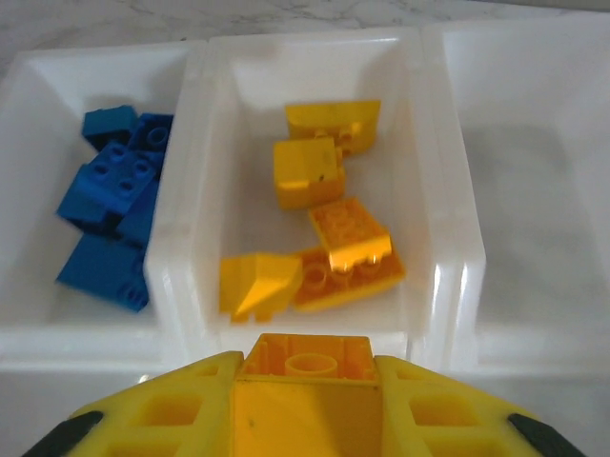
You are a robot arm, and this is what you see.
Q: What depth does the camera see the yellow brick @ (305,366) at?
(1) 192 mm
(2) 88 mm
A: 2
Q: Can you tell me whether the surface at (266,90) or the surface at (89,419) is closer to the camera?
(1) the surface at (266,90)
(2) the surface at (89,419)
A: 2
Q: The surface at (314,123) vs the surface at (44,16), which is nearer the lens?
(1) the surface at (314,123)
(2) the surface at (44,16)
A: 1
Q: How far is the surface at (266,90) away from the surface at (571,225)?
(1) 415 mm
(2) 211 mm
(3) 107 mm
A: 2
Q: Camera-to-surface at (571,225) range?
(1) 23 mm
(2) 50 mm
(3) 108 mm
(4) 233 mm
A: 4
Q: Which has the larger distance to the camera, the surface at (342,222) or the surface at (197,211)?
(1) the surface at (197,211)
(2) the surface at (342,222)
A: 2
